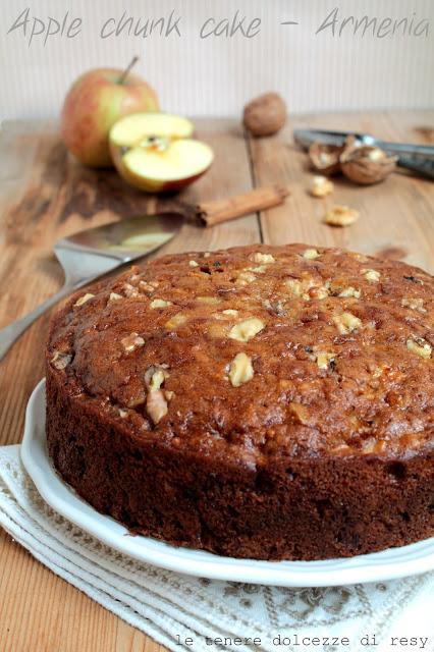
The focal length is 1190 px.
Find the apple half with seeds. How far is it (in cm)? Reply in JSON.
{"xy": [158, 152], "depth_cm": 85.8}
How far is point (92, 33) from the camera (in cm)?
104.2
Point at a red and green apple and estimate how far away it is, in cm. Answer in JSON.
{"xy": [101, 111], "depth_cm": 88.4}
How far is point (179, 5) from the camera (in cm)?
102.6
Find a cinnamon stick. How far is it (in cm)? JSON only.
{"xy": [240, 205], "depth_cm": 83.2}
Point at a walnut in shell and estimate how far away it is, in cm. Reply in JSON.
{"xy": [366, 163], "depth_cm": 86.3}
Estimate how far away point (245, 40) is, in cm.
105.6
